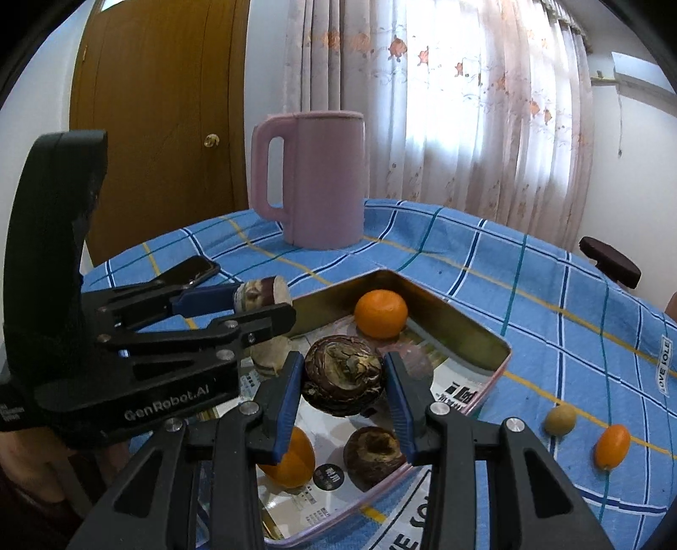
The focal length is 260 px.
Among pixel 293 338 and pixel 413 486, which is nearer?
pixel 413 486

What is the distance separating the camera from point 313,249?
15.48 inches

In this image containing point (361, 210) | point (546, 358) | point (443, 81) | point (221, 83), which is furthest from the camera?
point (443, 81)

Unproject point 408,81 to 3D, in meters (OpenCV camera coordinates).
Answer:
(0.273, -0.857, 0.778)

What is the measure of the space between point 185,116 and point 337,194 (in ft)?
2.775

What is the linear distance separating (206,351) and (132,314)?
74 mm

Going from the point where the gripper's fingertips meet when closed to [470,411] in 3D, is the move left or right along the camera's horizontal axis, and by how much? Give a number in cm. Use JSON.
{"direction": "right", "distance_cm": 7.3}

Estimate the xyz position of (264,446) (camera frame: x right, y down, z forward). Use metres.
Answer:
(-0.023, 0.045, 0.064)

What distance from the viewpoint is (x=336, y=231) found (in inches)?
15.36

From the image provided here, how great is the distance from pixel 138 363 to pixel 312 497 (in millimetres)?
119

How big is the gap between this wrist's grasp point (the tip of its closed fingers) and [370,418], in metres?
0.064

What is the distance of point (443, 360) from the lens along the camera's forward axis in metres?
0.208

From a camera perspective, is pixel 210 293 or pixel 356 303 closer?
pixel 210 293

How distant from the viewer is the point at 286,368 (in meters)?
0.103

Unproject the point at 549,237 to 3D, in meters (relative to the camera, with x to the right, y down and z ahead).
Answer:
(1.587, -0.414, 1.480)

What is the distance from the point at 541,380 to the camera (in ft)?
0.578

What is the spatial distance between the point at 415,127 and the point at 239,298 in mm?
1106

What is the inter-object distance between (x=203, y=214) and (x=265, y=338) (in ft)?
3.333

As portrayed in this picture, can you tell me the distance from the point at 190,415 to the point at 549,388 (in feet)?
0.866

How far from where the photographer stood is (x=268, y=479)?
0.122 meters

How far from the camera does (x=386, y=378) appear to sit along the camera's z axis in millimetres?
104

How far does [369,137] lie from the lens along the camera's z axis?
885mm

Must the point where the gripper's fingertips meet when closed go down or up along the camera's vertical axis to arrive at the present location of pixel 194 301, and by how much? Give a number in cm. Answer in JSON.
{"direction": "up", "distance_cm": 3.0}

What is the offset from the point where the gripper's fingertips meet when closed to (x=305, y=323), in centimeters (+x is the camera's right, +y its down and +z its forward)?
(-3.3, -0.8, 9.9)

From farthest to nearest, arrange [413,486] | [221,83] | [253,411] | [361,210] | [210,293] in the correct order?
[221,83] > [361,210] > [210,293] > [413,486] > [253,411]

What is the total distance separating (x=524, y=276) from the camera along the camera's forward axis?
0.979 feet

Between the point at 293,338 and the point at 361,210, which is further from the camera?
the point at 361,210
